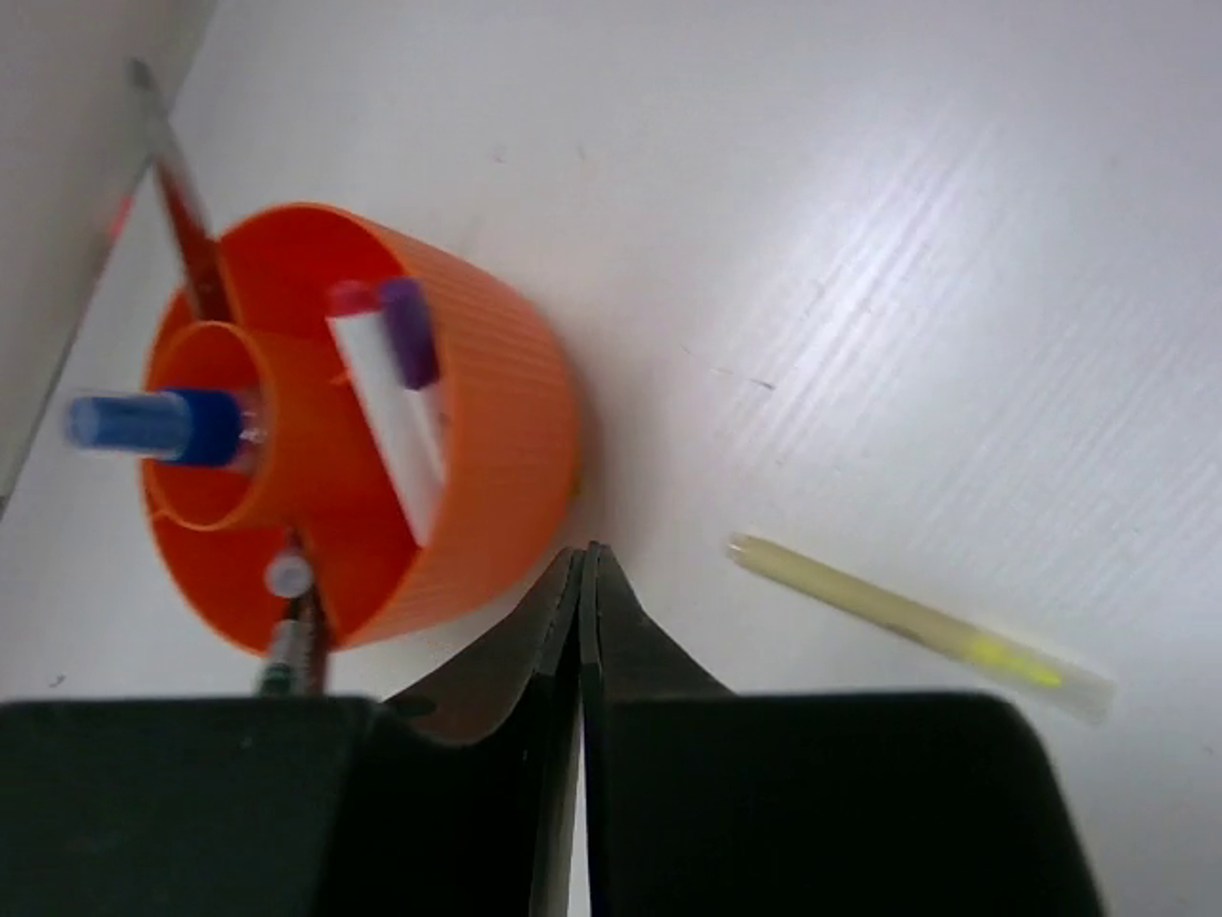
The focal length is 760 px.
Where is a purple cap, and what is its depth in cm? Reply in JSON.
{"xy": [405, 310], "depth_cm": 20.4}
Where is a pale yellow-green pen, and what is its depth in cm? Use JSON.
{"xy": [1012, 663], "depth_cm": 22.8}
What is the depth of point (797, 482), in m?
0.260
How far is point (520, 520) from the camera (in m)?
0.254
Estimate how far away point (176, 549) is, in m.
0.270
